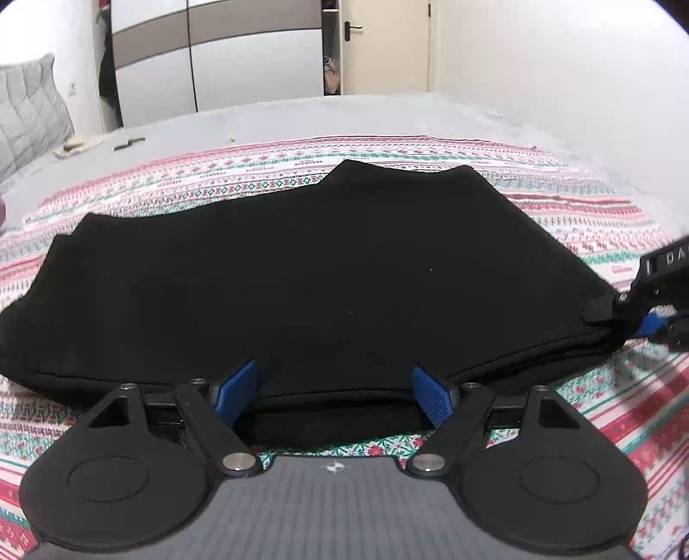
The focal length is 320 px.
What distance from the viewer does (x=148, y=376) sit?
155mm

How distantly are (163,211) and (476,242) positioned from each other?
0.34 m

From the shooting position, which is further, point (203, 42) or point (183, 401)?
point (203, 42)

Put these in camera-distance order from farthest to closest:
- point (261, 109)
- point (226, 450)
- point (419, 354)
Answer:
point (261, 109) → point (419, 354) → point (226, 450)

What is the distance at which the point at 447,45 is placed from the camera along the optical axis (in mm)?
1759

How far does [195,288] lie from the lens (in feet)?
0.70

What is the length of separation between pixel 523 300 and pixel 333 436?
15.9 centimetres

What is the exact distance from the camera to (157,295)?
209 millimetres

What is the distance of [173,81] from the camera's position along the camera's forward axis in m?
1.61

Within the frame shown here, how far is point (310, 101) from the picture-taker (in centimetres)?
109.0

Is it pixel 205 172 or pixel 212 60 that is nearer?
pixel 205 172

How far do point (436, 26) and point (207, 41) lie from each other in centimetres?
172.3

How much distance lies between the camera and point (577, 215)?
329 millimetres

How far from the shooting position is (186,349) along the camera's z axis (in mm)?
175

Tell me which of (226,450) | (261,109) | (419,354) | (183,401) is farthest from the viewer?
(261,109)

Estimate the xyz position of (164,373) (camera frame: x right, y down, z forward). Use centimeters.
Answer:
(-10.0, 4.6, 16.1)

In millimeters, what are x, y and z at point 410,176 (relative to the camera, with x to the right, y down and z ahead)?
(84, -135, 350)

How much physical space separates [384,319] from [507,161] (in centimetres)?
46.1

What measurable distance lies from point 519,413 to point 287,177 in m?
0.39

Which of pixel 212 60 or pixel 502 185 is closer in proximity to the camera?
pixel 502 185

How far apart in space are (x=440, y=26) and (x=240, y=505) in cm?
281.2

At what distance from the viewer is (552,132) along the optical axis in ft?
3.87

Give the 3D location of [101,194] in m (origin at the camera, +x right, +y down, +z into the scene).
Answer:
(-0.412, -0.171, 0.426)
